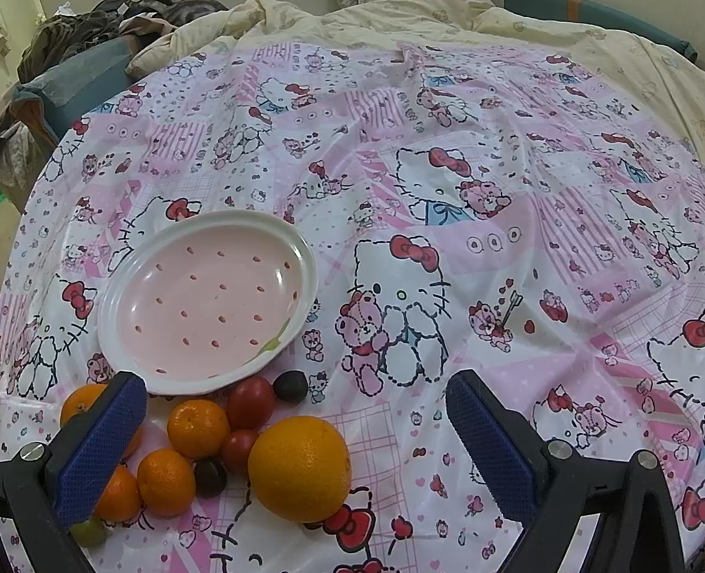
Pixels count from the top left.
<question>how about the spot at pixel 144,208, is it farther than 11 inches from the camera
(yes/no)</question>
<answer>Yes.</answer>
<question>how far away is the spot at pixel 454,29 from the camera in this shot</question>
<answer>37.0 inches.</answer>
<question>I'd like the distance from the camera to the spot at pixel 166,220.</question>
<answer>14.6 inches.</answer>
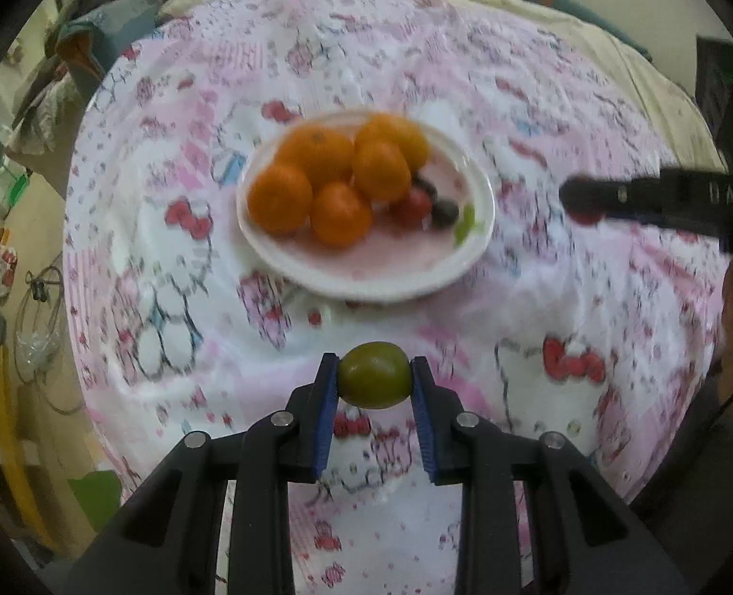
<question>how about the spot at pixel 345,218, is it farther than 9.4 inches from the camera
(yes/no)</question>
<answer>No.</answer>
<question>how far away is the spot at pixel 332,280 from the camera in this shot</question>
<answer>6.9 inches.</answer>
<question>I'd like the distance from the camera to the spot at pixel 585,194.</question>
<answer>4.3 inches.</answer>
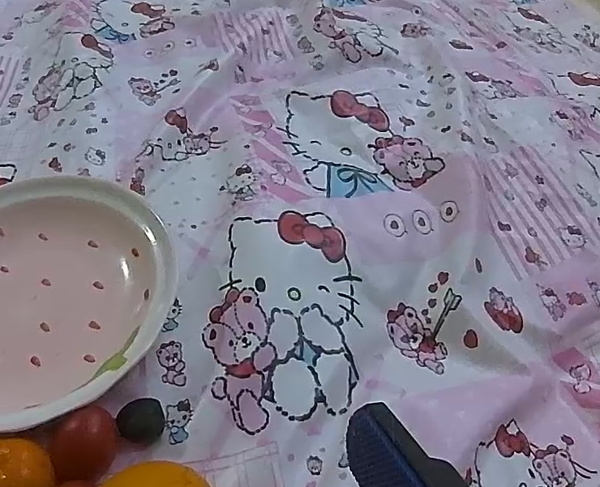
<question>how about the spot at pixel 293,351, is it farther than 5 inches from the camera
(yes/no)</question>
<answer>Yes.</answer>
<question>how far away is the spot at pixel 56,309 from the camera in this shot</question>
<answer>11.0 inches.</answer>
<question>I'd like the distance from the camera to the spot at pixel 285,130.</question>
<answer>15.9 inches.</answer>
